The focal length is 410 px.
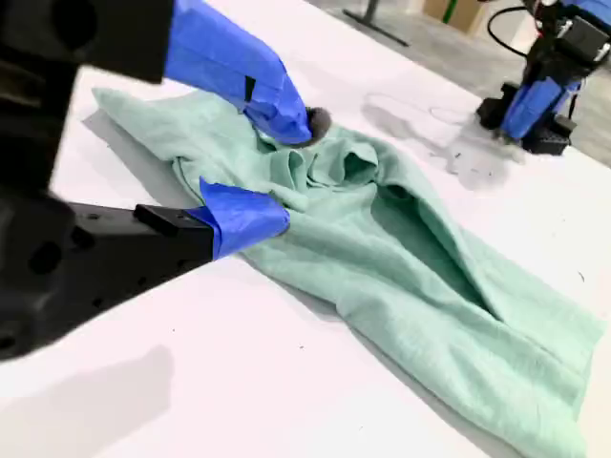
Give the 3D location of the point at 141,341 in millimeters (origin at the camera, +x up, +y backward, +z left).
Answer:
(-47, -149, 66)

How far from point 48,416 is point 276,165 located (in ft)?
0.52

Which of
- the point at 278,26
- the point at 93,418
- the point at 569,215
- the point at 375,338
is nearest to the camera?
the point at 93,418

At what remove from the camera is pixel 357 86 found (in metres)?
0.41

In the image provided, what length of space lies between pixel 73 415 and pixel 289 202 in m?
0.13

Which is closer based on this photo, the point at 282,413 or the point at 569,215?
the point at 282,413

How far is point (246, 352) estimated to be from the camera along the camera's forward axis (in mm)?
157

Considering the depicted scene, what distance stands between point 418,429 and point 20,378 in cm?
13.4

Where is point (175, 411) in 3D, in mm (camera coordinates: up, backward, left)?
(-68, -135, 49)

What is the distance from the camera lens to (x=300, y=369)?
0.16m

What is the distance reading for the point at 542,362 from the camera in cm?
18.1

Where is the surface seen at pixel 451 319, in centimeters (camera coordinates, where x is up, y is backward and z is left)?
(-4.9, -18.8, -5.6)

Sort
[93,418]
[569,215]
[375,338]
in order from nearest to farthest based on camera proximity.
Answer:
1. [93,418]
2. [375,338]
3. [569,215]

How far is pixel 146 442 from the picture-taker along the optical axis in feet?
0.41

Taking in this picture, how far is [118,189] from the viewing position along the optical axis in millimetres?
204

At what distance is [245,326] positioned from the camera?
16.5cm

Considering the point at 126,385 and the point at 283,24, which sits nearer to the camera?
the point at 126,385

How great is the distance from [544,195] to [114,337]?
0.33 m

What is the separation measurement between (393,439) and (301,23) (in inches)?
20.27

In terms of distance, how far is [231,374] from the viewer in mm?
149

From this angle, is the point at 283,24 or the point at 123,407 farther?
the point at 283,24

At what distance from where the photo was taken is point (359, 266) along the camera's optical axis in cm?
19.4

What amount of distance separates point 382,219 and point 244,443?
0.15 metres
